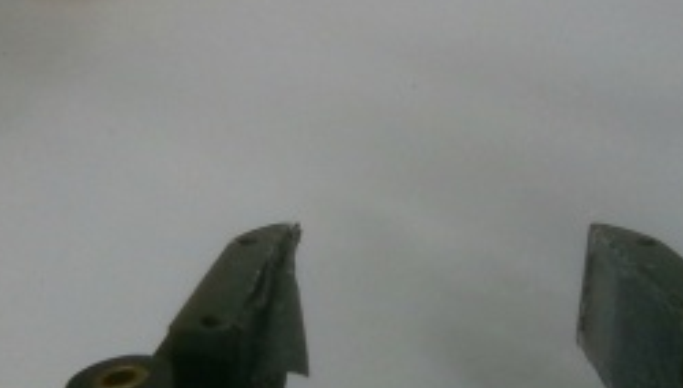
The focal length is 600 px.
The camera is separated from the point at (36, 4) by 22.2 cm.
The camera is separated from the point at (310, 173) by 17.2 cm.
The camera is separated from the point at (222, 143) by 18.2 cm.
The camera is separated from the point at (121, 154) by 18.8 cm.
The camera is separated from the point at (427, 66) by 18.0 cm.
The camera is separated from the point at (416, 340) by 14.7 cm.
